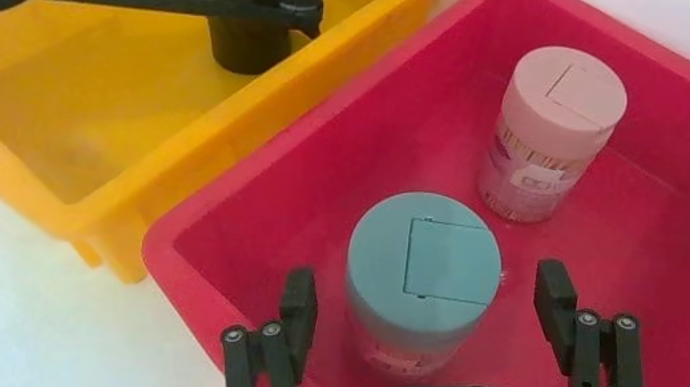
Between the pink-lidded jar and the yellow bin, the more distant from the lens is the yellow bin.
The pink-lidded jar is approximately 1.8 inches in width.
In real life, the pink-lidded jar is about 3.5 inches long.
